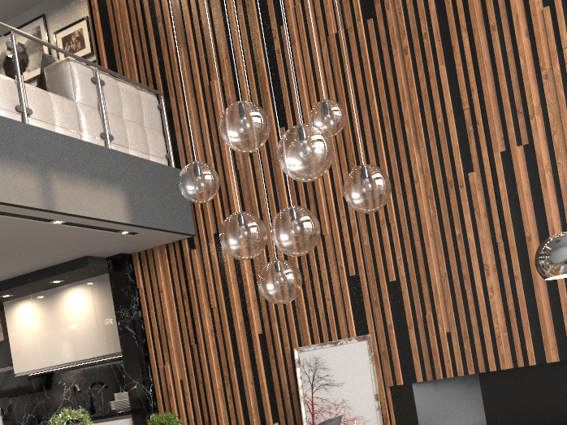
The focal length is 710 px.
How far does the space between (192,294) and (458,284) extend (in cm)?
251

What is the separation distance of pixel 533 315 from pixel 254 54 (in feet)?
10.8

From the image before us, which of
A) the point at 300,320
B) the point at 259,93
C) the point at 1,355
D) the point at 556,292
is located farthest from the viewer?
the point at 1,355

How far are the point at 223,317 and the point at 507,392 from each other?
2572 millimetres

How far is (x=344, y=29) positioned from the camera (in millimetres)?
6222

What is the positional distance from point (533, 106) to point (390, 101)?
113cm

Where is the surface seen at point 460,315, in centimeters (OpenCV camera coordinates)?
(136, 78, 541)

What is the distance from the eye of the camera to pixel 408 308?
5.61 m

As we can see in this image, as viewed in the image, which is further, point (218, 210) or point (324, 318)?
point (218, 210)

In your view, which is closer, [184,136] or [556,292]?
[556,292]

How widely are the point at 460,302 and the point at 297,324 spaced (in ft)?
4.72

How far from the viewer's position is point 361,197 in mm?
3555

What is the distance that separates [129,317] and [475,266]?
3.31m

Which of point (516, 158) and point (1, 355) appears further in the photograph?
point (1, 355)

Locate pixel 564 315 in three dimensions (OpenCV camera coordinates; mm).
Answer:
(2032, 725, 5012)

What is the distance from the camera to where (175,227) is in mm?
6444

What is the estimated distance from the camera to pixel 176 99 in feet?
22.9

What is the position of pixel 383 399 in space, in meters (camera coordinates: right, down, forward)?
(0.81, 1.50, 5.61)

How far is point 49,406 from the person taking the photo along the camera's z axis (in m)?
8.04

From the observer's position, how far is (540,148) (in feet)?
17.3

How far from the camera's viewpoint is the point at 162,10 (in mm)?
7181

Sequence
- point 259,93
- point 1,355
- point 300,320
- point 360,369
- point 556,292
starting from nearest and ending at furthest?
point 556,292
point 360,369
point 300,320
point 259,93
point 1,355

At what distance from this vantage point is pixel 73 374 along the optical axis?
7.91 m
